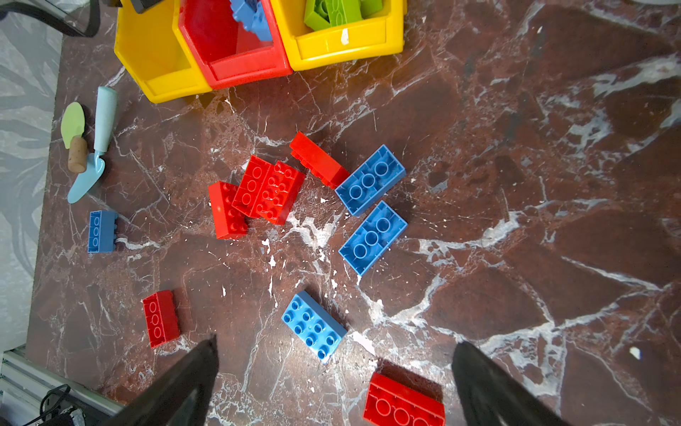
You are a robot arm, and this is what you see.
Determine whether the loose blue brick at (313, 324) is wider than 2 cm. Yes
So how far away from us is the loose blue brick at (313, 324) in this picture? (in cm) Roughly 24.6 cm
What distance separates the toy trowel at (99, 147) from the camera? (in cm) Roughly 42.5 cm
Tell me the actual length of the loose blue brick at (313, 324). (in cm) Roughly 6.3 cm
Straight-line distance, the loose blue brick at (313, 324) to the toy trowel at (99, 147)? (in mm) Roughly 482 mm
